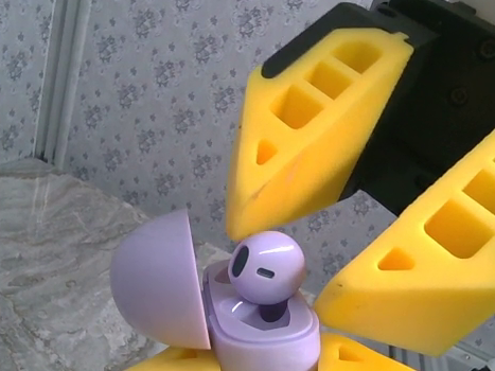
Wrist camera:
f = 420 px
- spatial distance the earbud @ [266, 268] to the lilac charging case @ [268, 359]: 19 millimeters
- the earbud width across: 15 millimeters
- depth reading for the lilac charging case @ [268, 359]: 71 millimeters
- the earbud observed depth: 83 millimeters
